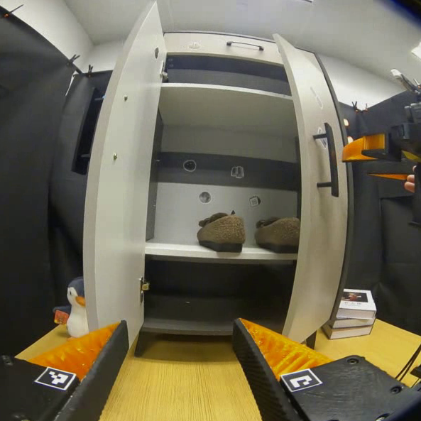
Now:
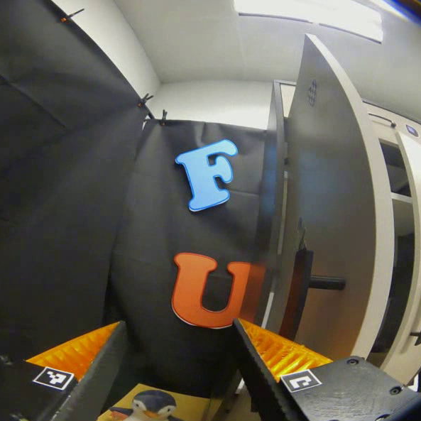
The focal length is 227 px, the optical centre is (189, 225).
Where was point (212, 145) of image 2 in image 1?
hidden
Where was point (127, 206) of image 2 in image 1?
[59, 142]
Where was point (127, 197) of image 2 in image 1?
[59, 135]
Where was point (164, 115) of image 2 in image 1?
[90, 69]
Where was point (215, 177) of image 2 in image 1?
hidden
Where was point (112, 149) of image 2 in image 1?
[44, 99]
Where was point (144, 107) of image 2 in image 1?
[72, 65]
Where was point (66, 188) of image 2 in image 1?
[9, 132]
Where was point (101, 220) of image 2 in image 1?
[38, 154]
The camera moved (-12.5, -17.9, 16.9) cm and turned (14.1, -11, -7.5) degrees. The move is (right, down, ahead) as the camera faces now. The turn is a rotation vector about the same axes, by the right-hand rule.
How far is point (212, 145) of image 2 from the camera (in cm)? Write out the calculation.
Match in image 1: hidden, so can't triangulate
Depth by eye ≈ 103.9 cm
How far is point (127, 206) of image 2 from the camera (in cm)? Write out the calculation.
Match in image 1: (59, 142)
Lens distortion: too large to triangulate
Depth by eye ≈ 89.2 cm
